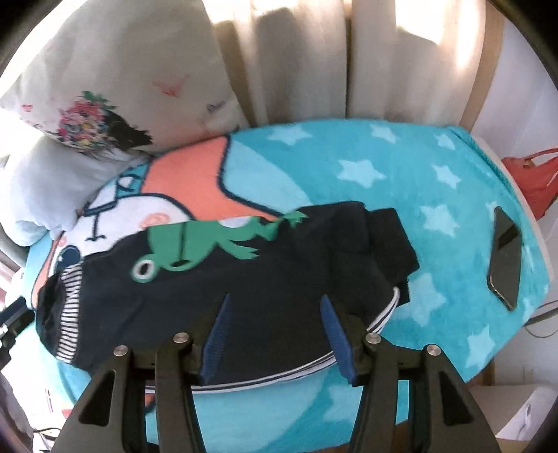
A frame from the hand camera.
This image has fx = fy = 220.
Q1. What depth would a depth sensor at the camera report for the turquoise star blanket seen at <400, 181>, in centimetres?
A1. around 23.6 cm

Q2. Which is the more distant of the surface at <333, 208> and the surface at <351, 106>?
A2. the surface at <351, 106>

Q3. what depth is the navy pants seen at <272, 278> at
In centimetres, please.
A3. around 17.9 cm

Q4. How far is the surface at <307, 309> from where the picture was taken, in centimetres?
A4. around 16.1 cm

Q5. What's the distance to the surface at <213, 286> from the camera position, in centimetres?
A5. around 18.1 cm

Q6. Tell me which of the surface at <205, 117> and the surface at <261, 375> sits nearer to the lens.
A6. the surface at <261, 375>

